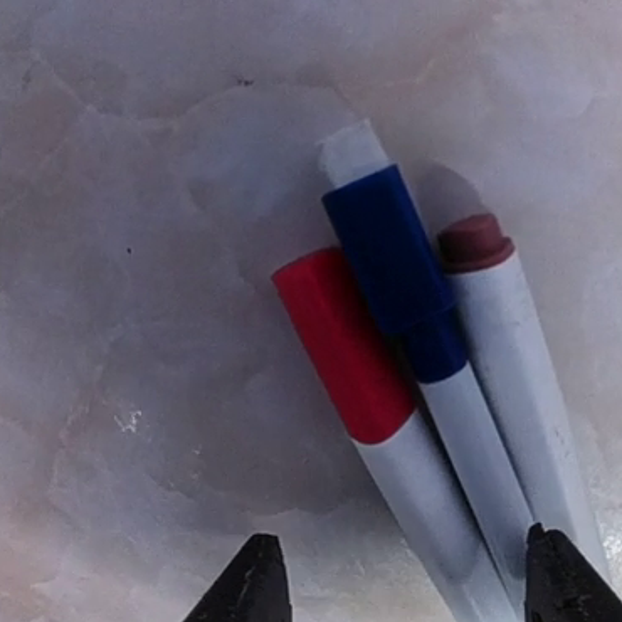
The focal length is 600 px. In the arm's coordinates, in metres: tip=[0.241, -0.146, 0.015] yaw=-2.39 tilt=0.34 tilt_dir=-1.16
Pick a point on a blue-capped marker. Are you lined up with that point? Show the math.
Blue-capped marker: pixel (404, 283)
Where the gripper would land: (405, 551)
Error right in the picture ≈ 0.000 m
Error up in the picture ≈ 0.050 m
Picture right, in the arm's axes = (cos(yaw), sin(yaw)) = (cos(-2.39), sin(-2.39)) = (-0.731, -0.683)
Picture up, in the arm's axes = (-sin(yaw), cos(yaw)) = (0.683, -0.731)
Move = error right × picture right + error up × picture up = 0.000 × (-0.731, -0.683) + 0.050 × (0.683, -0.731) = (0.034, -0.037) m
New position = tip + move = (0.241, -0.146) + (0.034, -0.037) = (0.275, -0.183) m
Length of the move = √(0.034² + (-0.037)²) = 0.050 m
Lined up (within 0.02 m)? 0.050 ≥ 0.02, so no
